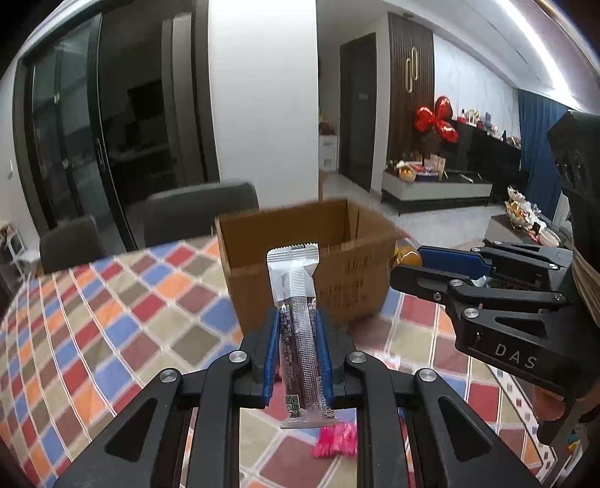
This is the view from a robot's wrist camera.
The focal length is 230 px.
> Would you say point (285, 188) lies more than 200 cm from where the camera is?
No
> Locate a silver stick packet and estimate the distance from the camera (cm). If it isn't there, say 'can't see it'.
(296, 297), 12 cm
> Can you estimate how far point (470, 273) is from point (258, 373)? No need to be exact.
14 cm
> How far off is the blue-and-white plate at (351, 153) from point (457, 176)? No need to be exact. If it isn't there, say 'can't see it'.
can't see it
